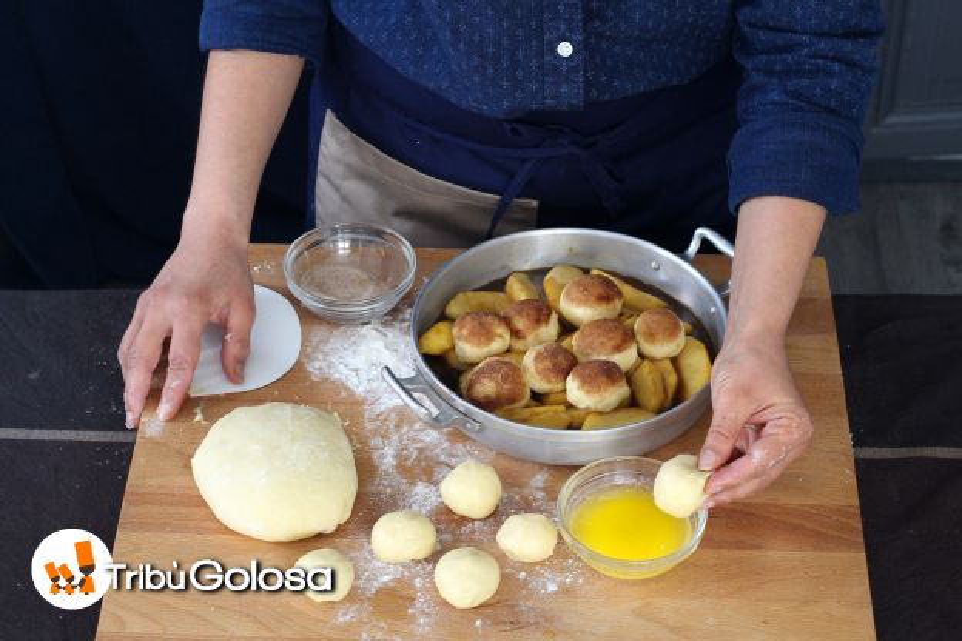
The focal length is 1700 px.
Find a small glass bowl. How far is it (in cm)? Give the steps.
Location: (603, 483)
Opposite edges: (577, 472), (672, 566)
Apparent span = √((672 - 577)² + (566 - 472)²) = 134 px
Actual span ≈ 10.1 cm
Depth = focal length × actual span / apparent span = 1700 × 10.1 / 134 = 128.1 cm
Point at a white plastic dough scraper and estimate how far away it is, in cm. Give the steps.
Location: (262, 349)
Opposite edges: (190, 395), (296, 313)
Apparent span = √((296 - 190)² + (395 - 313)²) = 134 px
Actual span ≈ 11.2 cm
Depth = focal length × actual span / apparent span = 1700 × 11.2 / 134 = 142.1 cm
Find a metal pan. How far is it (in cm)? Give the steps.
Location: (540, 258)
Opposite edges: (398, 393), (728, 285)
Apparent span = √((728 - 398)² + (393 - 285)²) = 347 px
Actual span ≈ 28.7 cm
Depth = focal length × actual span / apparent span = 1700 × 28.7 / 347 = 140.6 cm
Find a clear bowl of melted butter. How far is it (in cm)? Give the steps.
Location: (625, 520)
Opposite edges: (565, 484), (686, 557)
Apparent span = √((686 - 565)² + (557 - 484)²) = 141 px
Actual span ≈ 10.6 cm
Depth = focal length × actual span / apparent span = 1700 × 10.6 / 141 = 127.8 cm
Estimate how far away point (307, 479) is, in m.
1.284
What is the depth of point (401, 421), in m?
1.367
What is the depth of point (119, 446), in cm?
156.5
